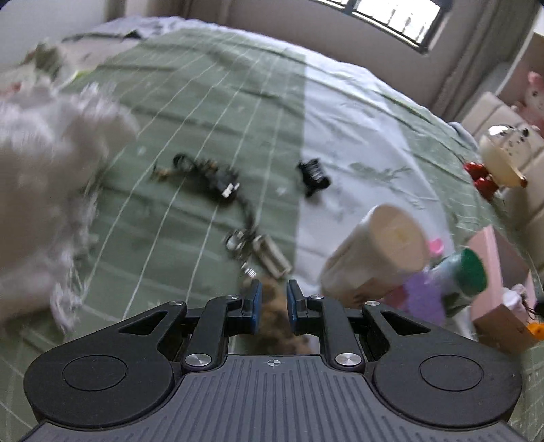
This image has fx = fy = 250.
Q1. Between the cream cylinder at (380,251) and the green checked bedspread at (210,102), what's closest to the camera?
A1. When the cream cylinder at (380,251) and the green checked bedspread at (210,102) are compared by distance to the camera, the closer is the cream cylinder.

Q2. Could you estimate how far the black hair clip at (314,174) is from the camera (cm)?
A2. The camera is separated from the black hair clip at (314,174) by 34.3 cm.

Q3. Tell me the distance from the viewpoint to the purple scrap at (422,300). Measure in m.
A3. Relative to the camera, the purple scrap at (422,300) sits at a depth of 0.243 m.

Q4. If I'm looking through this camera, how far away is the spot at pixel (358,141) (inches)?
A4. In this image, the depth of the spot at pixel (358,141) is roughly 19.2 in.

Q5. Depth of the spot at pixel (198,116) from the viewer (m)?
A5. The distance from the camera to the spot at pixel (198,116) is 0.382 m.

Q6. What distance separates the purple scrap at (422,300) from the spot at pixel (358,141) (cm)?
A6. Taking depth into account, the purple scrap at (422,300) and the spot at pixel (358,141) are 35.8 cm apart.

